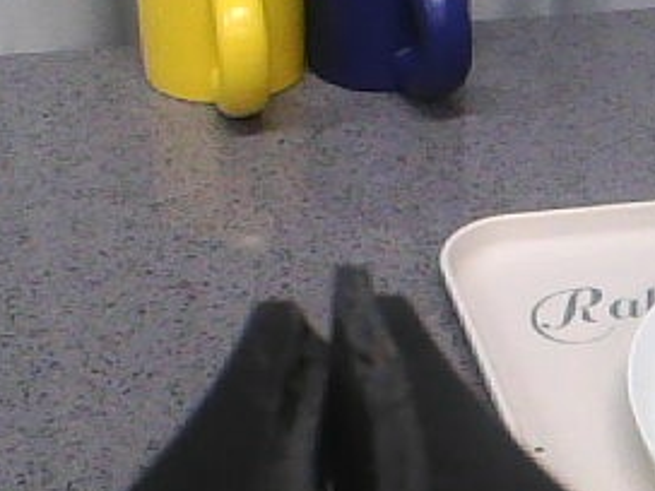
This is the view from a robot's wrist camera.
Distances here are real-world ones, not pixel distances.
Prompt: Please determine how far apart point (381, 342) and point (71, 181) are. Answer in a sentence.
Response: The Euclidean distance from point (381, 342) to point (71, 181) measures 44.6cm.

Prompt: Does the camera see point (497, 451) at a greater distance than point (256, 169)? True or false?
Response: False

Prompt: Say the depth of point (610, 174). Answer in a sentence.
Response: The scene depth at point (610, 174) is 53.0cm.

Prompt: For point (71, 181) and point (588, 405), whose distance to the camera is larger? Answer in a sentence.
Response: For point (71, 181) versus point (588, 405), the deeper object is point (71, 181).

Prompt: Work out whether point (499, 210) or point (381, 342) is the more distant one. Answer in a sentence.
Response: Of point (499, 210) and point (381, 342), the one farther from the camera is point (499, 210).

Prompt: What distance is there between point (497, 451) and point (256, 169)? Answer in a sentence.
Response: Measured in 3D, the distance from point (497, 451) to point (256, 169) is 45.8cm.

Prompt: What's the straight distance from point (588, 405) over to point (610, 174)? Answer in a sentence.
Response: The Euclidean distance from point (588, 405) to point (610, 174) measures 16.1cm.

